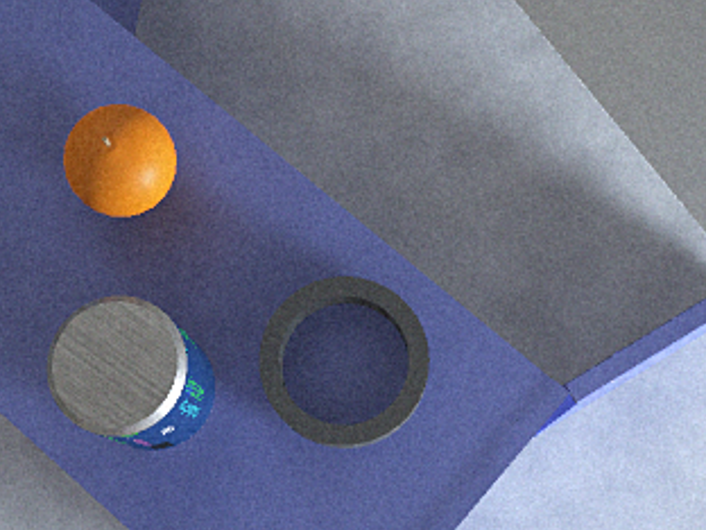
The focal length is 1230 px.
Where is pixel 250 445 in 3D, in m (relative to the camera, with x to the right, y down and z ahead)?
(-0.062, 0.107, 0.727)

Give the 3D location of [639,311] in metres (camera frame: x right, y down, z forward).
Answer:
(0.237, 0.039, 1.025)

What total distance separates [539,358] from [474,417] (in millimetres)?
305

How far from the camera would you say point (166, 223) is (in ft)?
2.490

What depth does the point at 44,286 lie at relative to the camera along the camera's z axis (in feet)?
2.470

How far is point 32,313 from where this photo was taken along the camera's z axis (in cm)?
74.9

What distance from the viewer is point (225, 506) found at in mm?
719

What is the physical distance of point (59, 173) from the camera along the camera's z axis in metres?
0.769

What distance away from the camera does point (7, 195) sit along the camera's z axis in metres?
0.767

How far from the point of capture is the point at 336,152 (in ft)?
3.495

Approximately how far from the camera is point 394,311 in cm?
71.7

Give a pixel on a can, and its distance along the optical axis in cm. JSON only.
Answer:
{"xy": [130, 374], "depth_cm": 62.7}
